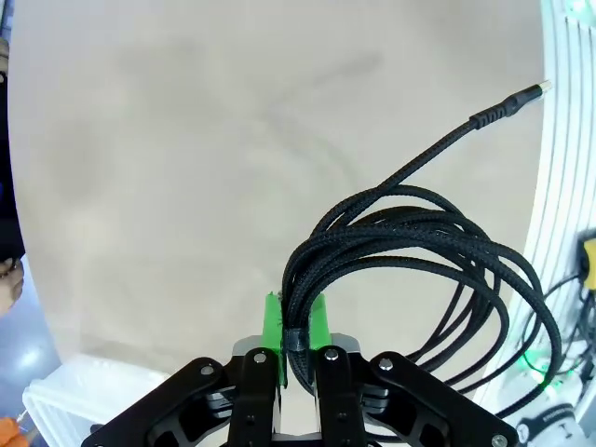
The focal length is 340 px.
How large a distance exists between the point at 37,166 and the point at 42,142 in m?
0.029

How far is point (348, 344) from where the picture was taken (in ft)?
0.368

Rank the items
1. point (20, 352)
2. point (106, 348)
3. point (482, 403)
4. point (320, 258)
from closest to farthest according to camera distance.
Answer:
point (320, 258) → point (106, 348) → point (482, 403) → point (20, 352)

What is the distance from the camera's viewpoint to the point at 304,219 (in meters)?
0.306

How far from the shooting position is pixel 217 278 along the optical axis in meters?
0.330

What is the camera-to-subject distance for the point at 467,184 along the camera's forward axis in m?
0.286

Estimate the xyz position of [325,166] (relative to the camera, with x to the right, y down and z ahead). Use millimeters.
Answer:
(25, -56, 289)

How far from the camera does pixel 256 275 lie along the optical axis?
326 mm

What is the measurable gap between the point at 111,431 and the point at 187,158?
259 millimetres

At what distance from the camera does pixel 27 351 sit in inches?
64.64

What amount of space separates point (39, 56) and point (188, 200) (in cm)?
25.5

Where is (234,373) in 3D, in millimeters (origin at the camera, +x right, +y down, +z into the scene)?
(-20, 47, 102)

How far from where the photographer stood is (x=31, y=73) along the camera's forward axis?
0.267m

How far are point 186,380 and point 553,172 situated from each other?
21.76 inches

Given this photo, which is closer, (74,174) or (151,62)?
(151,62)

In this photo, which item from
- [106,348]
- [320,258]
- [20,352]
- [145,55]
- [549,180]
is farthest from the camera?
[20,352]

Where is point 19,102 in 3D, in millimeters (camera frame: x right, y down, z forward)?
(-328, -150, 278)

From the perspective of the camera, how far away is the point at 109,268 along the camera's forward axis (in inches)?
13.23

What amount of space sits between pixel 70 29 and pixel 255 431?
39.2 cm

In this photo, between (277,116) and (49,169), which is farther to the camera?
(49,169)

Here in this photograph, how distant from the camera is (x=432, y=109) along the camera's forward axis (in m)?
0.267

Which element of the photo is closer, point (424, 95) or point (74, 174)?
point (424, 95)
